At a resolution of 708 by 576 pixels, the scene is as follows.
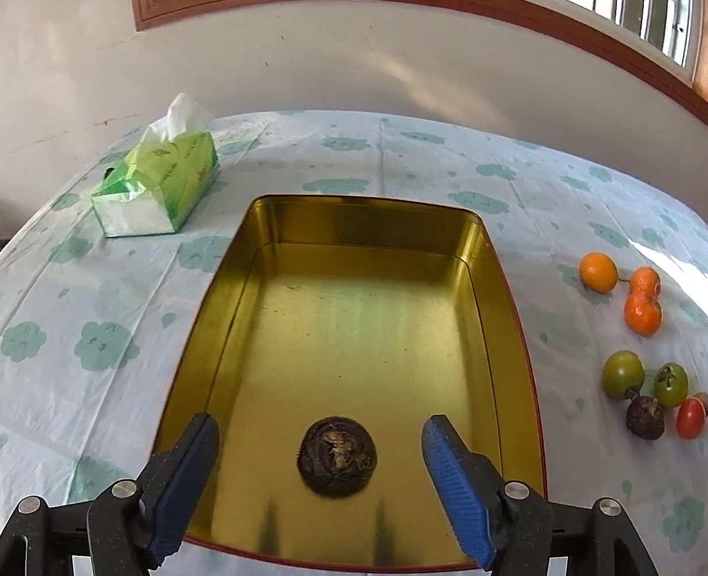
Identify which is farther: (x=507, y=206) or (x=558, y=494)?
(x=507, y=206)

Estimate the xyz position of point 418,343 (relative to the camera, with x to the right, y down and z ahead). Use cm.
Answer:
(4.3, 3.6, 23.0)

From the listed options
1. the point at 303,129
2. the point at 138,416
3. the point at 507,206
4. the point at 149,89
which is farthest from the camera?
the point at 149,89

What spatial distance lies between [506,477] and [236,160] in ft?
1.431

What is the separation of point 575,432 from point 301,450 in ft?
0.579

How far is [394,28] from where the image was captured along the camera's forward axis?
59.0cm

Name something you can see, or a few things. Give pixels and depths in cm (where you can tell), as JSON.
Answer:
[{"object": "small tomato", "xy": [690, 417]}, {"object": "tissue box", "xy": [157, 184], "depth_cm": 27.8}, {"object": "tin", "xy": [507, 304], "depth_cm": 19.7}]

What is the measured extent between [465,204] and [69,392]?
15.77 inches

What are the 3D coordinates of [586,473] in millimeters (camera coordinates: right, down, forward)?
(152, 110, 164)

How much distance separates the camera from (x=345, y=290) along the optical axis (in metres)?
0.259

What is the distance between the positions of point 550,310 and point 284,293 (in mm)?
214

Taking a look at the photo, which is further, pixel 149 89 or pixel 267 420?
pixel 149 89

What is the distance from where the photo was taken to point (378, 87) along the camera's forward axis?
0.686m

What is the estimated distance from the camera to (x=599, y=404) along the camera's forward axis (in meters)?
0.199

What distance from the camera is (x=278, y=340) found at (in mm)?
224

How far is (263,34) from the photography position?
0.612 m

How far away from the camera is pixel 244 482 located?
0.519 feet

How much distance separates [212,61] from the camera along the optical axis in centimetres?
65.5
